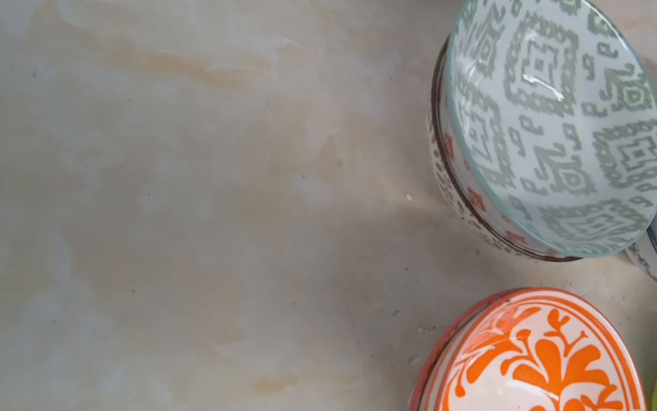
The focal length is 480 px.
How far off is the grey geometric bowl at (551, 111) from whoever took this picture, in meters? roughly 0.238 meters
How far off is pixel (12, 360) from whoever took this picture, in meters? roughly 0.205 meters
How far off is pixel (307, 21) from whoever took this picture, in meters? roughly 0.260 meters
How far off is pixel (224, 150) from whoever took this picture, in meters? roughly 0.237 meters
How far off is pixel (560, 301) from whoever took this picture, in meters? roughly 0.185 meters
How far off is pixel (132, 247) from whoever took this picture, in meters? roughly 0.221 meters
